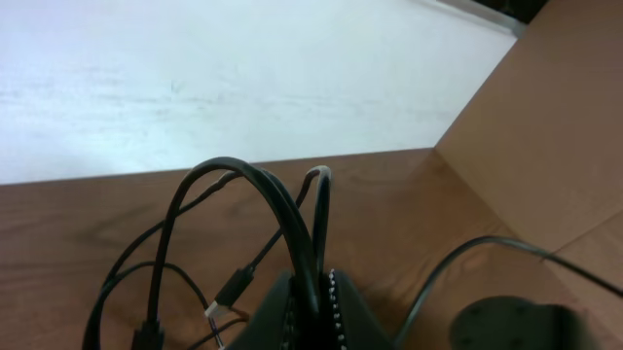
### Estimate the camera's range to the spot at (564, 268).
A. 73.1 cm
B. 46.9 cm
A. 73.1 cm

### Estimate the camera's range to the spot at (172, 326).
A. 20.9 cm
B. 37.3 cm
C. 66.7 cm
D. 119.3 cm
B. 37.3 cm

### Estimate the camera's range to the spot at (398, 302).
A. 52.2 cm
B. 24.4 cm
A. 52.2 cm

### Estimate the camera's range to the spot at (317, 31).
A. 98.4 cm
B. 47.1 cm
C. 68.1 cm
B. 47.1 cm

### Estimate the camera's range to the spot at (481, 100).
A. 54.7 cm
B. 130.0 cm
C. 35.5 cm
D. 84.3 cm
D. 84.3 cm

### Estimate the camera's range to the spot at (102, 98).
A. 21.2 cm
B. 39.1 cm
B. 39.1 cm

